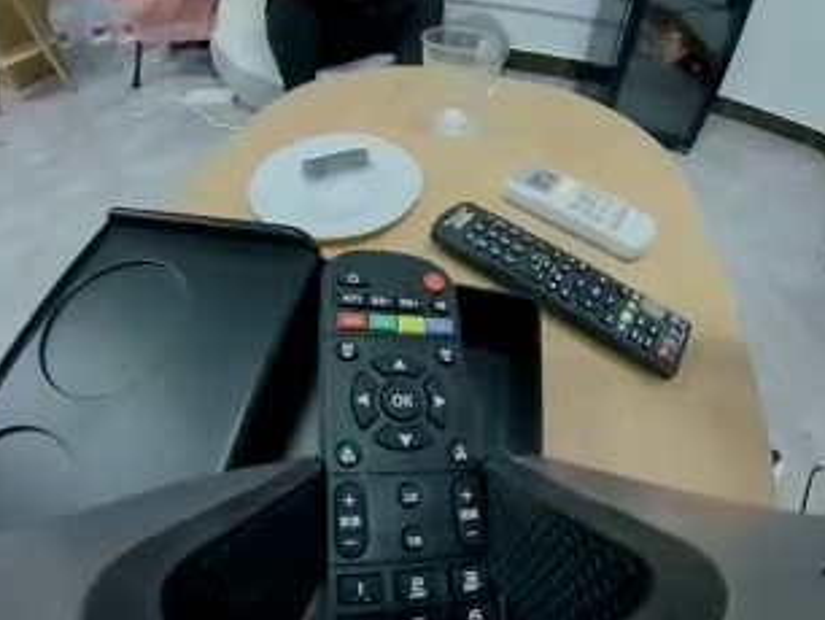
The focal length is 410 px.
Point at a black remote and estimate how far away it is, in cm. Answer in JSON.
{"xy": [524, 262], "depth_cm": 27.5}
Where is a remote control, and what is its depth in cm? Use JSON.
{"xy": [405, 470], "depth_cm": 9.5}
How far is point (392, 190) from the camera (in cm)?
34.8
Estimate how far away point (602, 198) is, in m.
0.33
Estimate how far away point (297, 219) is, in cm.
31.7
